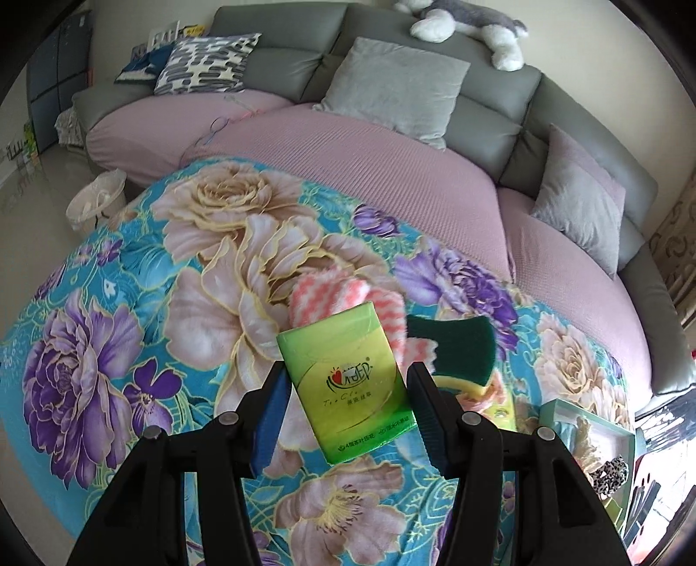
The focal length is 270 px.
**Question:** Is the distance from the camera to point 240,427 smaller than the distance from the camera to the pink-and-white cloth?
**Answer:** Yep

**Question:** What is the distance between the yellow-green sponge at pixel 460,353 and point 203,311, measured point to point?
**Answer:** 9.5 inches

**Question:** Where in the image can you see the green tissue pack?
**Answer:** 348,383

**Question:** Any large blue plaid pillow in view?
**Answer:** Nope

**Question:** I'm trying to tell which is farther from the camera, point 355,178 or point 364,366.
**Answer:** Point 355,178

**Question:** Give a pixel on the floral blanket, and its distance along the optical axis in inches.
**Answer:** 130,304, 8.6 inches

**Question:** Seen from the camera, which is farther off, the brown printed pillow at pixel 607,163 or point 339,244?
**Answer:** No brown printed pillow in view

